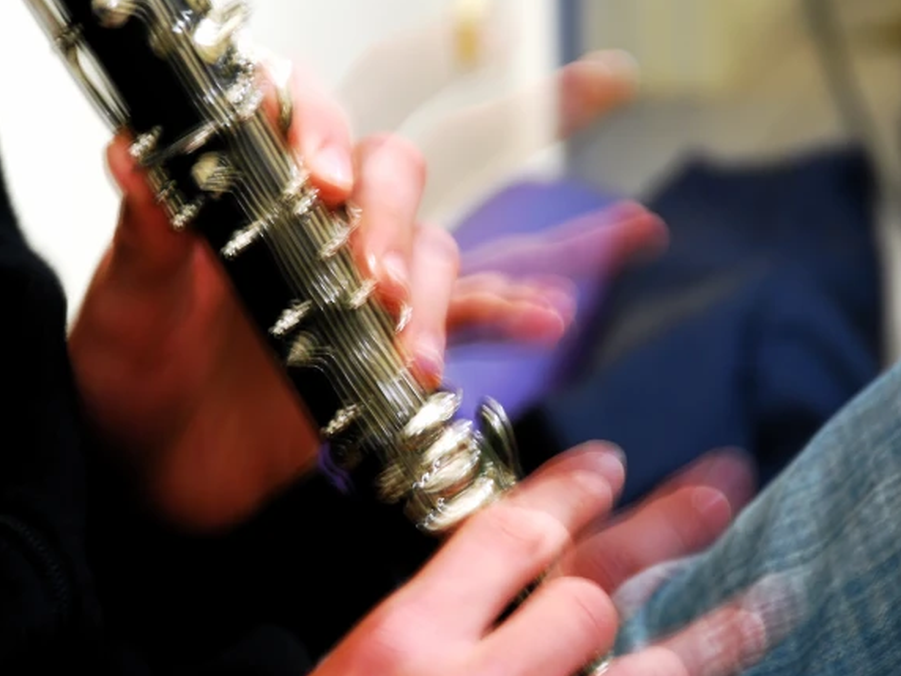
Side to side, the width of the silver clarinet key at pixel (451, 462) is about 0.6 inches.
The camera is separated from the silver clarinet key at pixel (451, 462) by 20.6 inches.
